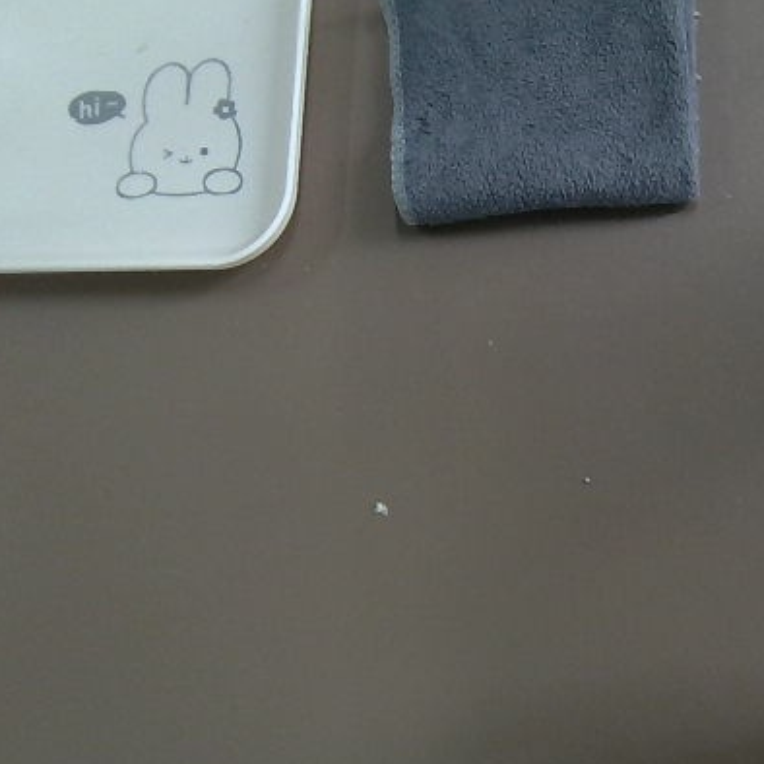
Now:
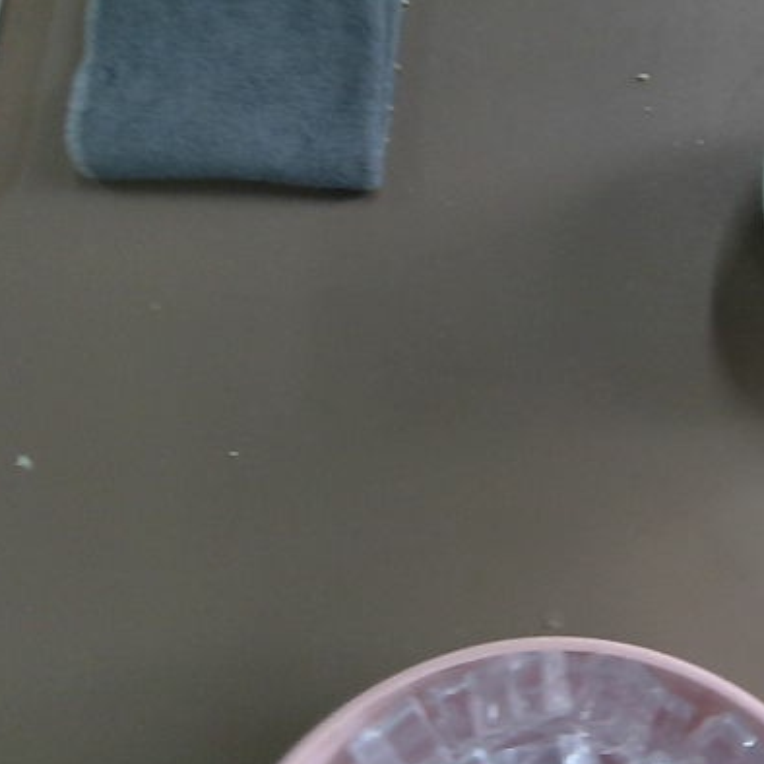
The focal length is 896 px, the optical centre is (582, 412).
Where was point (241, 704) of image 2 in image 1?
[628, 742]
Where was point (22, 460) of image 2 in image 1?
[380, 506]
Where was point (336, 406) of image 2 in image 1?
[684, 423]
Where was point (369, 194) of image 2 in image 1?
[688, 206]
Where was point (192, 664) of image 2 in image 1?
[572, 703]
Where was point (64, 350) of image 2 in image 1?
[404, 398]
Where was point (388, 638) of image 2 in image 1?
out of view
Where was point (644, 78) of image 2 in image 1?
out of view
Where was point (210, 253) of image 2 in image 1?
[535, 285]
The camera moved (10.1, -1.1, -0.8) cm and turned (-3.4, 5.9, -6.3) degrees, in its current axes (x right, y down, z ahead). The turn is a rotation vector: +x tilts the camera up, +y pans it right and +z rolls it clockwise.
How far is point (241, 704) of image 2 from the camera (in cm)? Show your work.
In image 1: (628, 742)
Lens distortion: small
Corrected for the turn = (628, 742) rotated by (3.4, -5.9, 6.3) degrees = (503, 681)
Shift in x = 503 - 241 = 262 px
Pixels from centre = 503 - 582 = -79 px
Depth = (focal length · move right - pixels from centre · move ahead) / shift = (896 · 10.1 - (-79) · (-0.8)) / 262 = (9049.6 - 63.2) / 262 = 8986.4 / 262 = 34.3 cm
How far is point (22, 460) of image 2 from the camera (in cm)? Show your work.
In image 1: (380, 506)
Lens distortion: small
Corrected for the turn = (380, 506) rotated by (3.4, -5.9, 6.3) degrees = (275, 426)
Shift in x = 275 - 22 = 253 px
Pixels from centre = 275 - 582 = -307 px
Depth = (focal length · move right - pixels from centre · move ahead) / shift = (896 · 10.1 - (-307) · (-0.8)) / 253 = (9049.6 - 245.6) / 253 = 8804 / 253 = 34.8 cm
